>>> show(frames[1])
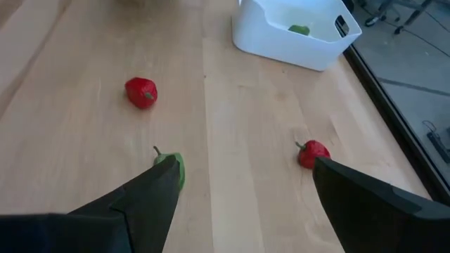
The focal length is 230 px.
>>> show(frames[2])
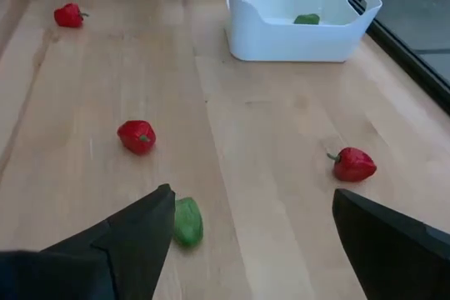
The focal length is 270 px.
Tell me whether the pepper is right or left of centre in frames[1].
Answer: right
